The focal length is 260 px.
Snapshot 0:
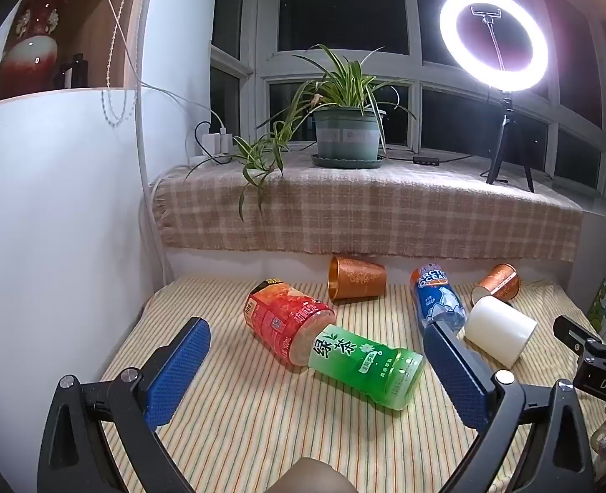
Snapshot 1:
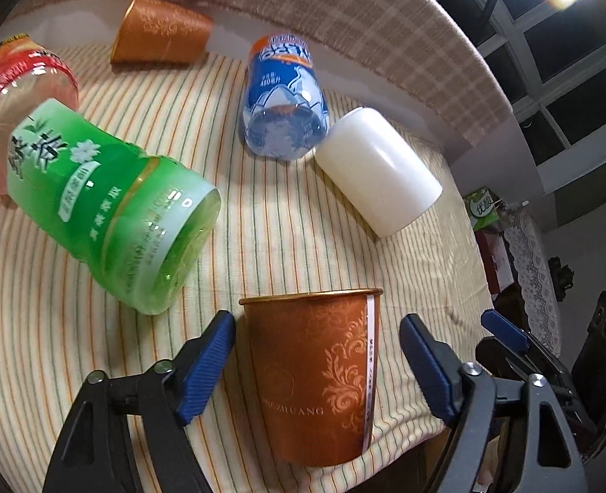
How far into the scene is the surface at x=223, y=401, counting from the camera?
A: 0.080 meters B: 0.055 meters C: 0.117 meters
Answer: C
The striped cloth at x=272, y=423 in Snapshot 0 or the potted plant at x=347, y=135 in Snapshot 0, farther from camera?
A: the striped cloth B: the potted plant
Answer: B
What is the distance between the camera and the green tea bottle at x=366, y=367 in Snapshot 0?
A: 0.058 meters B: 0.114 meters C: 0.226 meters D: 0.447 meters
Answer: C
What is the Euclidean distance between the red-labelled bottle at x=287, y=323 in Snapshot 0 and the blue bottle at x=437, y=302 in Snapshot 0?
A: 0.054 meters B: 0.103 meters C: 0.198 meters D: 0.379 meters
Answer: C
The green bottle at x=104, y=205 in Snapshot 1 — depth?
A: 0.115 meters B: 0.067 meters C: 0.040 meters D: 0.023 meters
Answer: B
